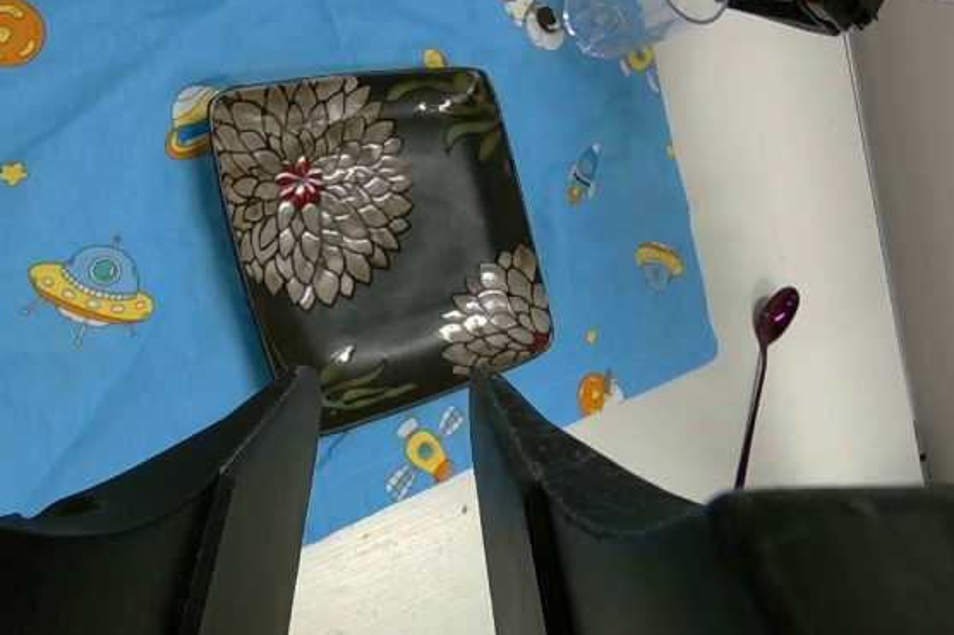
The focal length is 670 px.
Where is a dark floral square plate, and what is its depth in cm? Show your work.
Pixel: (380, 223)
Edge pixels: (341, 76), (423, 399)
Span in pixels = √((423 − 341)² + (399 − 76)²) = 333 px
True span ≈ 19.3 cm
Depth = focal length × true span ÷ span in pixels = 670 × 19.3 ÷ 333 = 38.8 cm
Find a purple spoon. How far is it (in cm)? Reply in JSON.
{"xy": [779, 309], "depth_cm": 58.8}
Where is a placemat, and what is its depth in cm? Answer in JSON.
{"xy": [52, 47], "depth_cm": 32.9}
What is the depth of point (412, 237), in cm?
41.5
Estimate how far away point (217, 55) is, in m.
0.368
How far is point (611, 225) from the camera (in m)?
0.509
